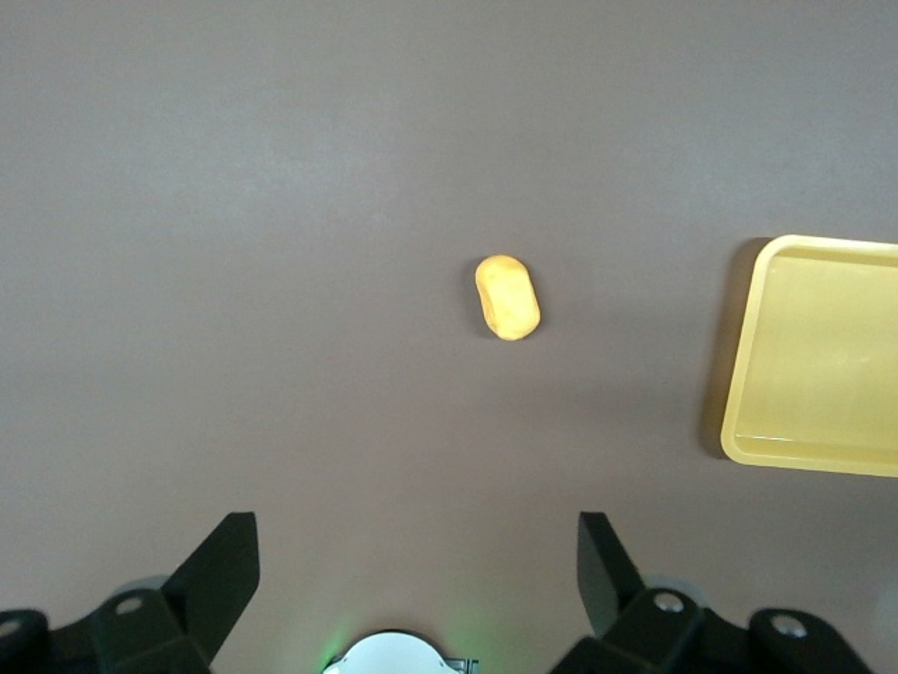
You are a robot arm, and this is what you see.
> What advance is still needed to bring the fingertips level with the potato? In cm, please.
39.6 cm
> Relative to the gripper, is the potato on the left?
nope
